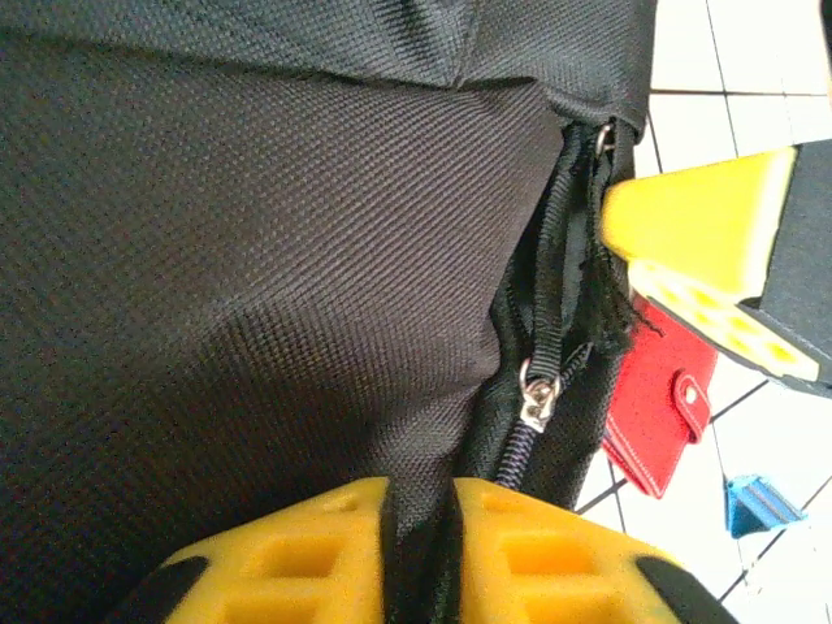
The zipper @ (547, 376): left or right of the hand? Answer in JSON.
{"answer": "right"}
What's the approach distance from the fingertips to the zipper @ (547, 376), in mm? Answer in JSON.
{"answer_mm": 25}
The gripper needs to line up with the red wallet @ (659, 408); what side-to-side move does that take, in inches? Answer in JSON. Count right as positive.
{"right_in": 4.9}
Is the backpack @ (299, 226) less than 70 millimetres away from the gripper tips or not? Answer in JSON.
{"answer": true}
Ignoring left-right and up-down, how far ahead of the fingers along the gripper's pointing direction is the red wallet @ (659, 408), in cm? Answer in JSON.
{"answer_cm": 14.5}
